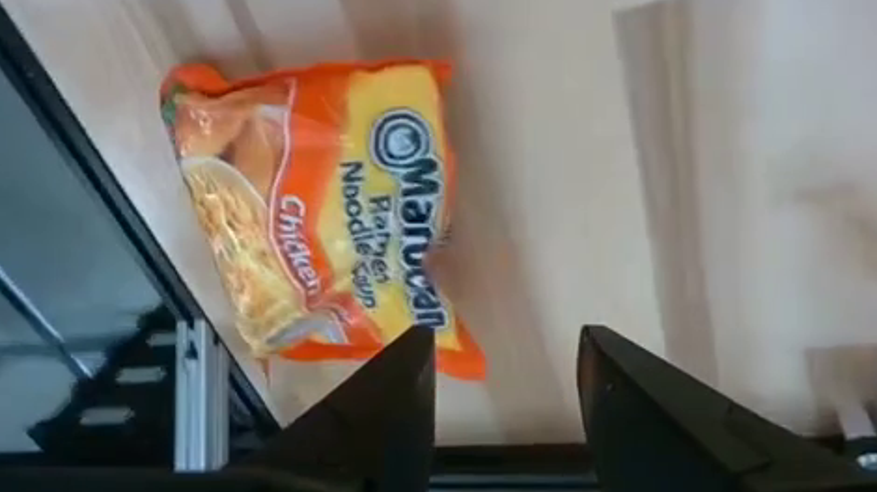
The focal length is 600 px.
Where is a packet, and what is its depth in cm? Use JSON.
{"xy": [318, 163], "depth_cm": 22.0}
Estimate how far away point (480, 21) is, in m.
0.200
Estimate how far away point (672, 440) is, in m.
0.068
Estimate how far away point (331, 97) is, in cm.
21.0
